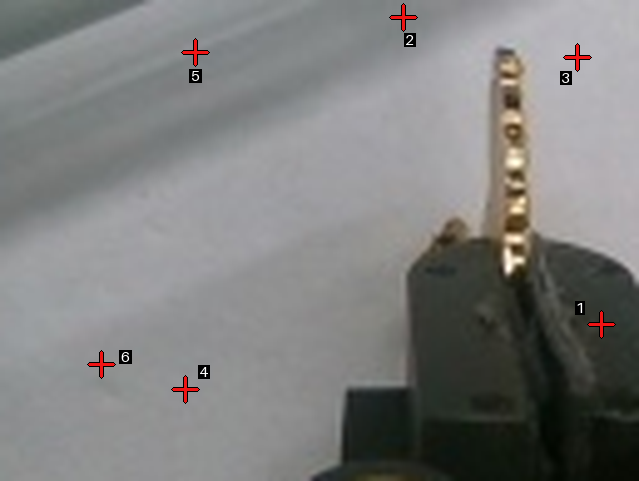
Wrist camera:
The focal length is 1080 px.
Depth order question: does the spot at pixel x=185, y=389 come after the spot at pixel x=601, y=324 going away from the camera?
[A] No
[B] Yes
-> [B] Yes
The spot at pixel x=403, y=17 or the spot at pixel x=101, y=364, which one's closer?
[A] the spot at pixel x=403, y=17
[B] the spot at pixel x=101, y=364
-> [B] the spot at pixel x=101, y=364
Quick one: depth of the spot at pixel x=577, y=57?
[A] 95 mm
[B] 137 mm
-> [B] 137 mm
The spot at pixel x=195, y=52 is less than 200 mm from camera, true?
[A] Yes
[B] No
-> [A] Yes
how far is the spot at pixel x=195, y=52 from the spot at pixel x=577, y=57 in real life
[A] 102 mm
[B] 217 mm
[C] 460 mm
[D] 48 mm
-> [D] 48 mm
